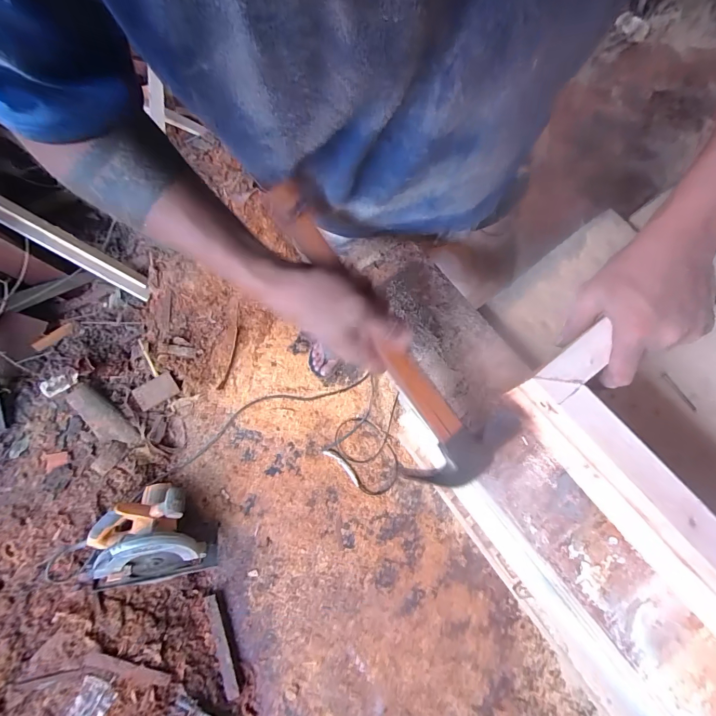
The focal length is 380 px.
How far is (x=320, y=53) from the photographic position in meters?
0.19

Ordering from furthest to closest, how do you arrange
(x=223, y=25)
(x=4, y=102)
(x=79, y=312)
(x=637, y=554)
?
(x=79, y=312), (x=637, y=554), (x=4, y=102), (x=223, y=25)

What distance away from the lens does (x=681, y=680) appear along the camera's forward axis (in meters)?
0.33

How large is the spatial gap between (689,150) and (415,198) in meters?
1.79

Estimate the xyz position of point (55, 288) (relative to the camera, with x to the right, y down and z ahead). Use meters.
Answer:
(-0.937, -0.215, 1.167)

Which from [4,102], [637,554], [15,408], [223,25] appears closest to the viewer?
[223,25]

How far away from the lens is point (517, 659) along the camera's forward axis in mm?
1049

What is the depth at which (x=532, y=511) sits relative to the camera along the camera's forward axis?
371mm

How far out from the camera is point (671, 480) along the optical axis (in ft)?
0.96

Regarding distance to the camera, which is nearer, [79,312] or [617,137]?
[79,312]

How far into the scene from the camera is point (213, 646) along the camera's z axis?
1.06 m

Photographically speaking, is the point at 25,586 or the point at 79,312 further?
the point at 79,312

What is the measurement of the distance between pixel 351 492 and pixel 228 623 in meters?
0.51

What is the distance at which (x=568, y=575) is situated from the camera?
13.96 inches

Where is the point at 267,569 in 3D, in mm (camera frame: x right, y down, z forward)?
(-273, 638, 1135)

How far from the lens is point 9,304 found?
42.40 inches

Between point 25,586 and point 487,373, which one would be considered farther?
point 25,586

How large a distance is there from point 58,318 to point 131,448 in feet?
1.59

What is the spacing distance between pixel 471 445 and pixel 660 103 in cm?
194.3

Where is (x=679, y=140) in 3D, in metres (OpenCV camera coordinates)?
(1.257, -0.849, 1.472)

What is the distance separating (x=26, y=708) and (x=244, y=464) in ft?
2.42

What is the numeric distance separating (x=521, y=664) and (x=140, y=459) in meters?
1.25

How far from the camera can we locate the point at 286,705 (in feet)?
3.44
